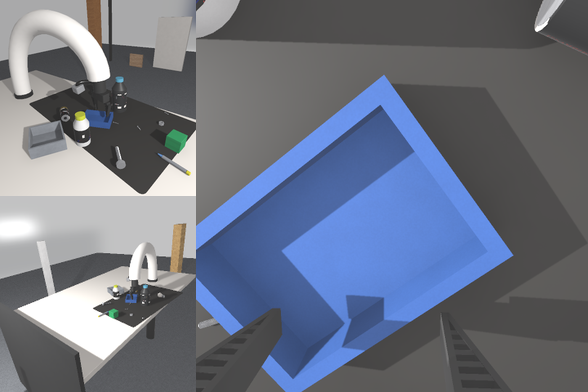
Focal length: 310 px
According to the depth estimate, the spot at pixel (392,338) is one hundred forty-five millimetres from the camera.
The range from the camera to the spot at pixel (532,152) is one hundred twenty-two millimetres.
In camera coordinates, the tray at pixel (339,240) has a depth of one hundred thirty-three millimetres.
